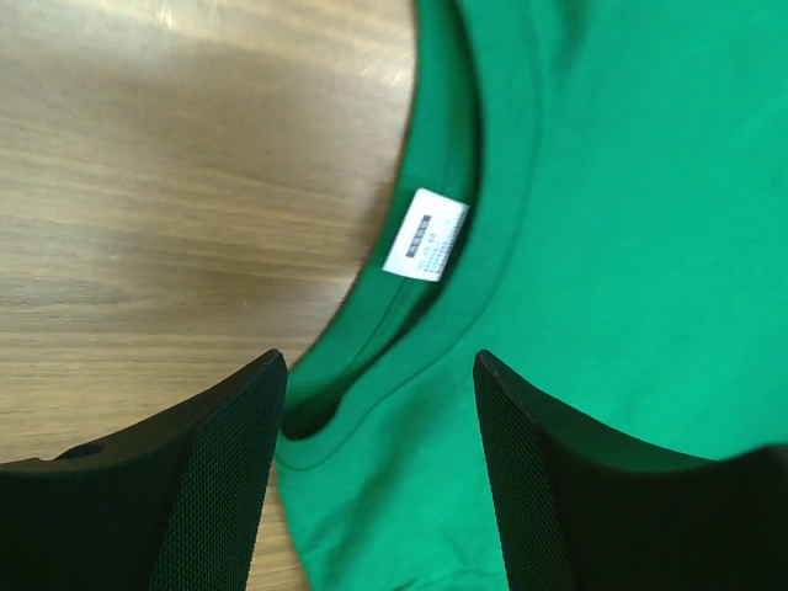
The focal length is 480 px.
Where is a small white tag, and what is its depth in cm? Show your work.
Position in the image: (434, 221)
Opposite edges: (409, 277), (442, 196)
Apparent span = √((442 − 409)² + (277 − 196)²) = 87 px
Physical span ≈ 3.2 cm
Distance from the camera = focal length × physical span / apparent span = 480 × 3.2 / 87 = 17.7 cm
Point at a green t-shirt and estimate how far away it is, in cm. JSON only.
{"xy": [608, 134], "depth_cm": 19.0}
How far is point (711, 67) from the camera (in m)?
0.193
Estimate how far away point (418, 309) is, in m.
0.189
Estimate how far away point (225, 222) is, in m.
0.154
